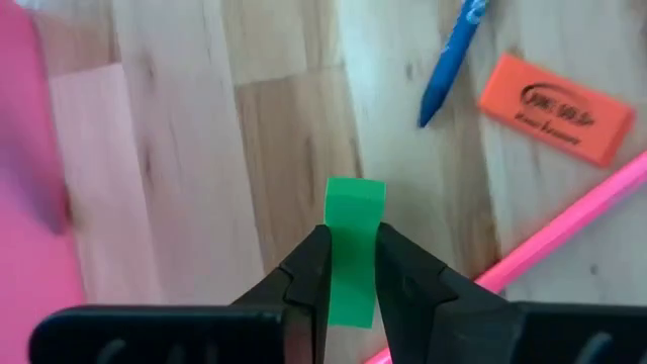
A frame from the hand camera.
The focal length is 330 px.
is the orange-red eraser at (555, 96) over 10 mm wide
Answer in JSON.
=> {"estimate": true}
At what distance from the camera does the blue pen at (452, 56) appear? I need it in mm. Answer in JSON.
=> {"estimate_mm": 112}
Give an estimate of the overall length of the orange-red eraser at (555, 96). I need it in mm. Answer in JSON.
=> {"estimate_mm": 48}
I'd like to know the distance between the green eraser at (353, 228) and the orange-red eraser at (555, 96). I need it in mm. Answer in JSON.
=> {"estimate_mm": 81}
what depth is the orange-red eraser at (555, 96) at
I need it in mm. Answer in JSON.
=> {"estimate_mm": 108}
